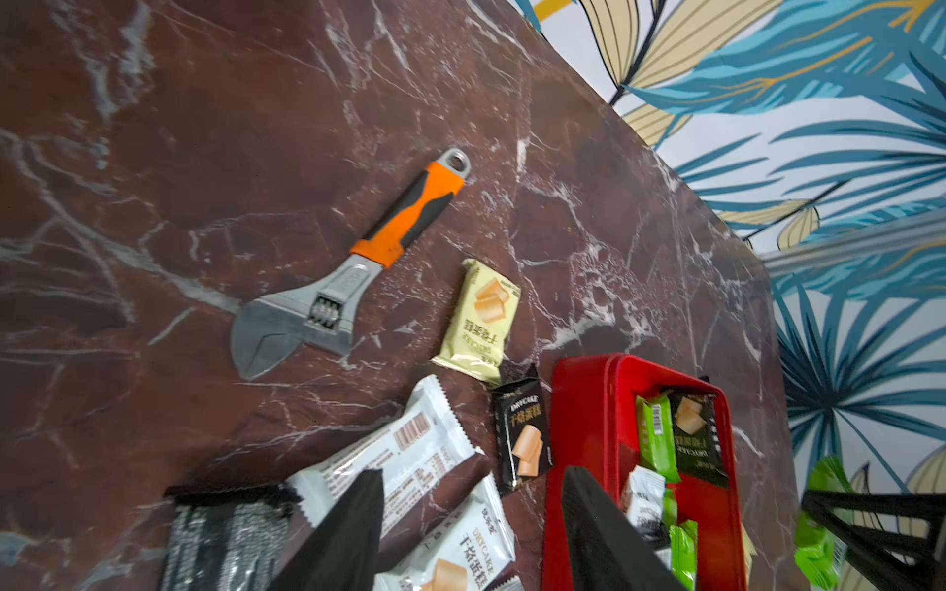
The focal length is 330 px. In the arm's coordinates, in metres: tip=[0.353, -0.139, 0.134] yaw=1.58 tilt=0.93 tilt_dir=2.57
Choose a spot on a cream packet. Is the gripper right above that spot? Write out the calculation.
Cream packet: pixel (474, 341)
Going straight down, the gripper lands at: (357, 440)
Gap right in the picture ≈ 0.075 m
Gap up in the picture ≈ 0.054 m
Picture right, in the arm's axes = (cos(yaw), sin(yaw)) = (cos(1.58), sin(1.58)) = (-0.009, 1.000)
Picture up, in the arm's axes = (-sin(yaw), cos(yaw)) = (-1.000, -0.009)
Move = gap right × picture right + gap up × picture up = 0.075 × (-0.009, 1.000) + 0.054 × (-1.000, -0.009) = (-0.055, 0.075) m
Target = tip + move = (0.353, -0.139) + (-0.055, 0.075) = (0.298, -0.064) m
Distance to move = √((-0.055)² + 0.075²) = 0.093 m
Lined up (within 0.02 m)? 0.093 ≥ 0.02, so no
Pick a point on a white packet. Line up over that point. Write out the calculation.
White packet: pixel (419, 446)
Going straight down, the gripper lands at: (357, 440)
Gap right in the picture ≈ 0.035 m
Gap up in the picture ≈ -0.005 m
Picture right, in the arm's axes = (cos(yaw), sin(yaw)) = (cos(1.58), sin(1.58)) = (-0.009, 1.000)
Picture up, in the arm's axes = (-sin(yaw), cos(yaw)) = (-1.000, -0.009)
Move = gap right × picture right + gap up × picture up = 0.035 × (-0.009, 1.000) + (-0.005) × (-1.000, -0.009) = (0.005, 0.035) m
Target = tip + move = (0.353, -0.139) + (0.005, 0.035) = (0.358, -0.104) m
Distance to move = √(0.005² + 0.035²) = 0.035 m
Already lined up (within 0.02 m)? 0.035 ≥ 0.02, so no
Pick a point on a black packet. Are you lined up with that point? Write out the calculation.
Black packet: pixel (520, 413)
Going straight down, the gripper lands at: (357, 440)
Gap right in the picture ≈ 0.112 m
Gap up in the picture ≈ 0.009 m
Picture right, in the arm's axes = (cos(yaw), sin(yaw)) = (cos(1.58), sin(1.58)) = (-0.009, 1.000)
Picture up, in the arm's axes = (-sin(yaw), cos(yaw)) = (-1.000, -0.009)
Move = gap right × picture right + gap up × picture up = 0.112 × (-0.009, 1.000) + 0.009 × (-1.000, -0.009) = (-0.010, 0.112) m
Target = tip + move = (0.353, -0.139) + (-0.010, 0.112) = (0.343, -0.027) m
Distance to move = √((-0.010)² + 0.112²) = 0.112 m
Lined up (within 0.02 m)? 0.112 ≥ 0.02, so no
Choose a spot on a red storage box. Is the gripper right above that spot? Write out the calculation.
Red storage box: pixel (599, 384)
Going straight down, the gripper lands at: (357, 440)
Gap right in the picture ≈ 0.161 m
Gap up in the picture ≈ 0.028 m
Picture right, in the arm's axes = (cos(yaw), sin(yaw)) = (cos(1.58), sin(1.58)) = (-0.009, 1.000)
Picture up, in the arm's axes = (-sin(yaw), cos(yaw)) = (-1.000, -0.009)
Move = gap right × picture right + gap up × picture up = 0.161 × (-0.009, 1.000) + 0.028 × (-1.000, -0.009) = (-0.029, 0.161) m
Target = tip + move = (0.353, -0.139) + (-0.029, 0.161) = (0.324, 0.022) m
Distance to move = √((-0.029)² + 0.161²) = 0.164 m
Lined up (within 0.02 m)? 0.164 ≥ 0.02, so no
